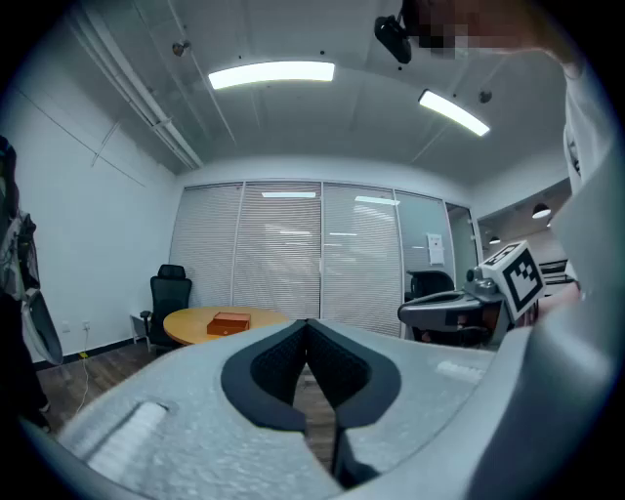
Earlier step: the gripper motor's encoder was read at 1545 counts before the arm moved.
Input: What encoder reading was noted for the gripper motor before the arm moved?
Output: 1545 counts
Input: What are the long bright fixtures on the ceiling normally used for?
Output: Lighting the room
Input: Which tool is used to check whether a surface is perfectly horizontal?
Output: A spirit level
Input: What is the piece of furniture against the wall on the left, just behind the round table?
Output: It is a black office chair with a headrest.
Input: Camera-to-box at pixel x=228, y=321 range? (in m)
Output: 0.86 metres
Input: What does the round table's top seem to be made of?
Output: It seems to be made of wood, or something with a wood look.
